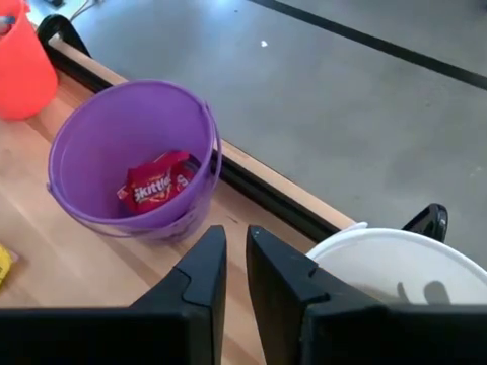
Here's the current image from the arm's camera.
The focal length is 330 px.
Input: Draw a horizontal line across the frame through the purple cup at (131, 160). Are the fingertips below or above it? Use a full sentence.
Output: The fingertips appear below the purple cup at (131, 160) in the frame.
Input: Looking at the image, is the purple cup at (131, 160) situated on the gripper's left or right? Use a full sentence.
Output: To line up with the purple cup at (131, 160), the gripper must shift left.
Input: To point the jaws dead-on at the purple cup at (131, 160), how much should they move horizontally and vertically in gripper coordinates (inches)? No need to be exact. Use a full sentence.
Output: The sideways and vertical offset from the gripper's axis to the purple cup at (131, 160) is 4 in to the left and 2 in down.
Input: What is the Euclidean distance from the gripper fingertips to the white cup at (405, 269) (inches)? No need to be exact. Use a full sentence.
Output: Measured from the fingertips, the white cup at (405, 269) is 8 in away.
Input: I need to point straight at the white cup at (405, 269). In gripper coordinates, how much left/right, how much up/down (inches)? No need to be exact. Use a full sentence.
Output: Aligning the claw with the white cup at (405, 269) in the gripper's frame takes 5 in to the right and 4 in down.
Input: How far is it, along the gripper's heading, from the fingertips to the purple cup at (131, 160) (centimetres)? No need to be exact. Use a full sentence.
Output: Ignoring sideways offset, the purple cup at (131, 160) is ahead of the fingertips along the gripper's pointing direction by 27 cm.
